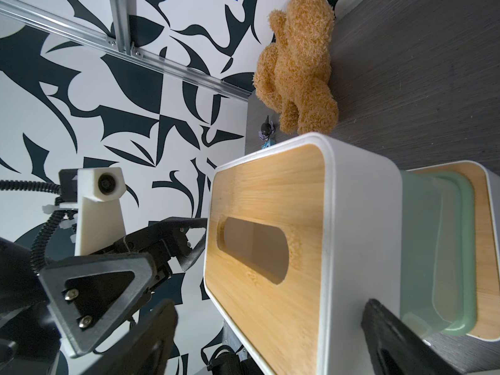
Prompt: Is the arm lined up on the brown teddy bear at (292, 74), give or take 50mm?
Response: No.

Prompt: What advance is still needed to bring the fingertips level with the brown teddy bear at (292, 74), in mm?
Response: 410mm.

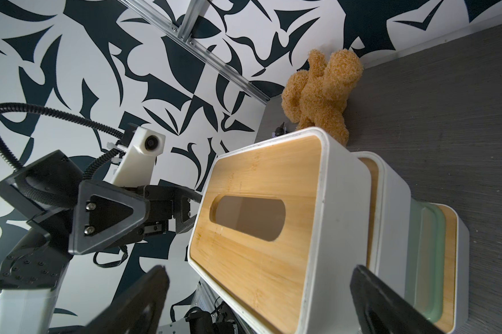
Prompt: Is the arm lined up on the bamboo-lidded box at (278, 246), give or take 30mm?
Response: Yes.

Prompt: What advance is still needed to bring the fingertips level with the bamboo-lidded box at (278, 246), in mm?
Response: 28mm.

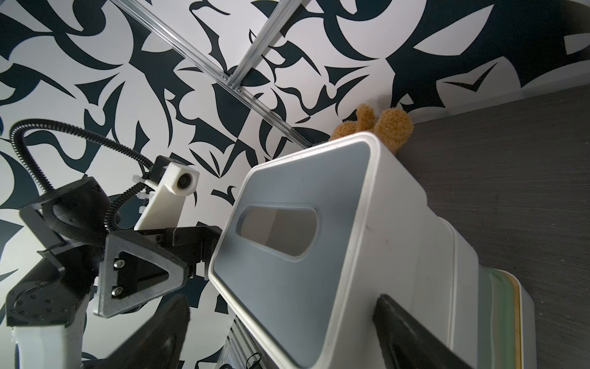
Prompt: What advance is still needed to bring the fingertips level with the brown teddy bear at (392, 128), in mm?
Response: 348mm.

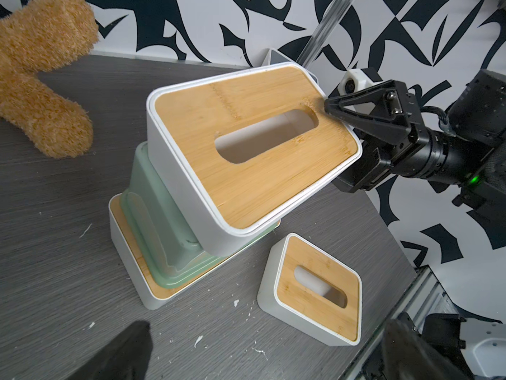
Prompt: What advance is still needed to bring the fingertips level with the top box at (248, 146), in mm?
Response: 137mm.

